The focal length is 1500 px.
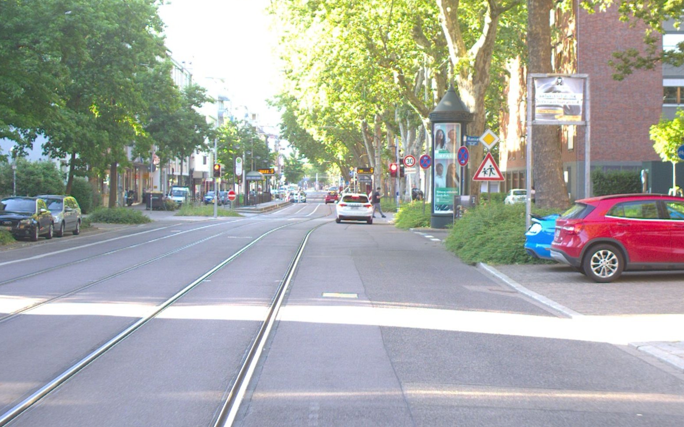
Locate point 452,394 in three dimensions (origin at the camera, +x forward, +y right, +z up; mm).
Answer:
(11191, 823, -1345)

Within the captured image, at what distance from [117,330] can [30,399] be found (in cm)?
511

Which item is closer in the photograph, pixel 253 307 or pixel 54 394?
pixel 54 394

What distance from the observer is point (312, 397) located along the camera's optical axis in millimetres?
10865

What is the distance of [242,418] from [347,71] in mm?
63576

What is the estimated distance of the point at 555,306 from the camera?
2202 centimetres

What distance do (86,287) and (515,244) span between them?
11.6 m

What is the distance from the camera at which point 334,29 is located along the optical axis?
209ft

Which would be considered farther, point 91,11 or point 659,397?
point 91,11

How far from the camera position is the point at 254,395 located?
10976mm

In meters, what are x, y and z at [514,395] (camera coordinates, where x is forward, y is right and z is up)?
(11.32, 1.30, -1.36)

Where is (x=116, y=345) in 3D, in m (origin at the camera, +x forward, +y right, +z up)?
(14.66, -2.20, -1.28)

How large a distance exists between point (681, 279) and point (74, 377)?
16278 mm

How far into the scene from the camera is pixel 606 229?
25.7 meters

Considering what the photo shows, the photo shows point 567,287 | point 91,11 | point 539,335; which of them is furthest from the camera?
point 91,11

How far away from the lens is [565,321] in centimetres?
1900

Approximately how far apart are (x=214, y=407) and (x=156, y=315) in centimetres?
739

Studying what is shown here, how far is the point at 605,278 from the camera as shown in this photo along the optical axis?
84.7 feet

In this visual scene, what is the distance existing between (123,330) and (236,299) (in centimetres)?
428

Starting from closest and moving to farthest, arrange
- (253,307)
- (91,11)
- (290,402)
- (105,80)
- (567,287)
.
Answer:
(290,402) < (253,307) < (567,287) < (91,11) < (105,80)

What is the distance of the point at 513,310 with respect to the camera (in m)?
20.1

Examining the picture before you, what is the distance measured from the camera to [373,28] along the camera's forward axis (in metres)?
64.9

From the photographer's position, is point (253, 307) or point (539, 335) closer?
point (539, 335)
